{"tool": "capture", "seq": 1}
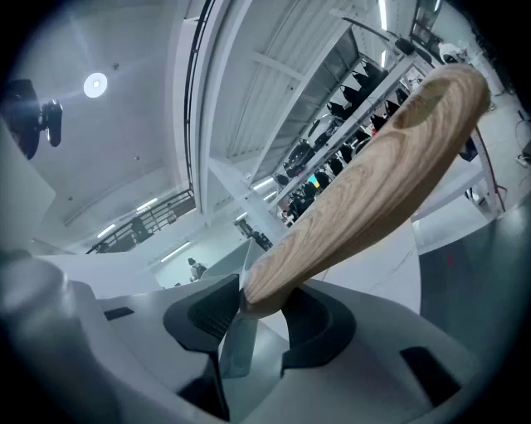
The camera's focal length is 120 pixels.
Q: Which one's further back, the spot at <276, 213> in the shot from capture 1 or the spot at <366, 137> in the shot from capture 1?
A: The spot at <276, 213> in the shot from capture 1
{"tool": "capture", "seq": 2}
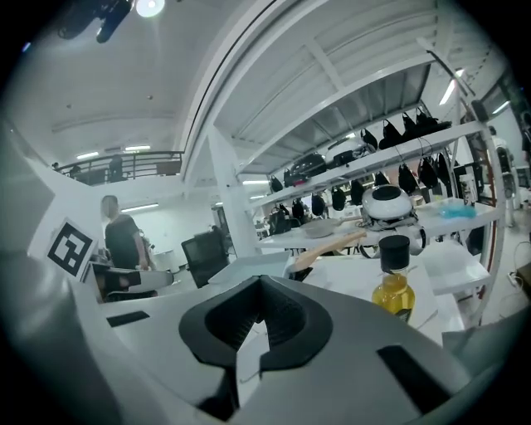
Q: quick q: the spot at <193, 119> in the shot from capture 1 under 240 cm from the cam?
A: Yes
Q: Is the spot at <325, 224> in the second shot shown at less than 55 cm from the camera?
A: No
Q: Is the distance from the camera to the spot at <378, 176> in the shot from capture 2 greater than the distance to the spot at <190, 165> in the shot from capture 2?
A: No
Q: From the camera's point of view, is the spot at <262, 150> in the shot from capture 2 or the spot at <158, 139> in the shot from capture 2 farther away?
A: The spot at <158, 139> in the shot from capture 2
